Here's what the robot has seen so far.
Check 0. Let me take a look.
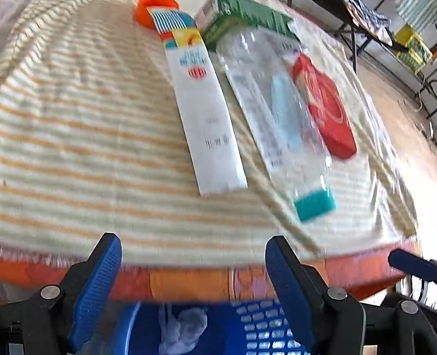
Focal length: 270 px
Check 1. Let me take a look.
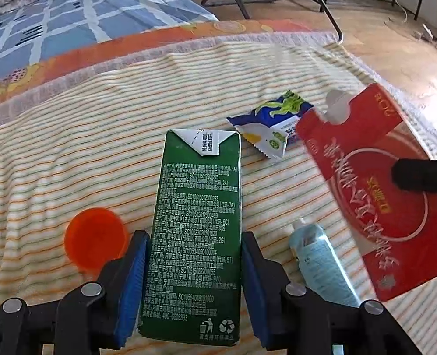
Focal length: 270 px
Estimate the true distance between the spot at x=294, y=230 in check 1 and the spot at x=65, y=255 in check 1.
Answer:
17.7 cm
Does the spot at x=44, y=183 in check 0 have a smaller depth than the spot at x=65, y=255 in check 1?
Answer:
Yes
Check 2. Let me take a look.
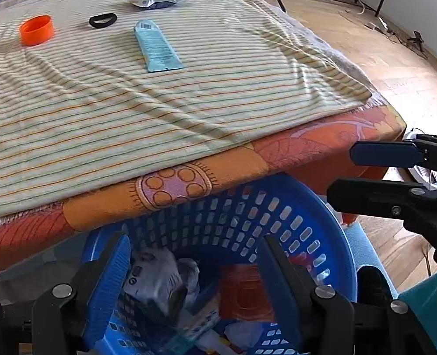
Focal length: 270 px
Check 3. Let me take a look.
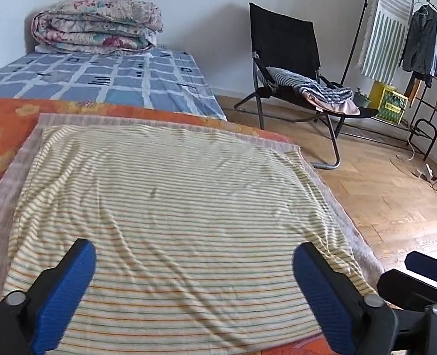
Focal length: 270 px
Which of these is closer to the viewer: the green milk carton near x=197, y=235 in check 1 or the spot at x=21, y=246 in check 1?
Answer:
The green milk carton near x=197, y=235 in check 1
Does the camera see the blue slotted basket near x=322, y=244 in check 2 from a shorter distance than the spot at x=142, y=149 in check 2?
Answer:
No
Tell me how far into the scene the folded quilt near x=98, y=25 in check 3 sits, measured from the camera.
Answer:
117.9 cm
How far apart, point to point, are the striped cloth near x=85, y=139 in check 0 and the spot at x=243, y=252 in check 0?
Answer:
13.8 cm
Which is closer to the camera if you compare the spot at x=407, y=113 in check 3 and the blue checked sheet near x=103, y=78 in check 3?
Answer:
The blue checked sheet near x=103, y=78 in check 3
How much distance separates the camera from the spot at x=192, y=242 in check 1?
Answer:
11.0 cm
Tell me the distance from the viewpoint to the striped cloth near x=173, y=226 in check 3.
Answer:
37.4 cm
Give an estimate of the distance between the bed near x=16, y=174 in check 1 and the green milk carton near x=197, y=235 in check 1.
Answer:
21.5 cm
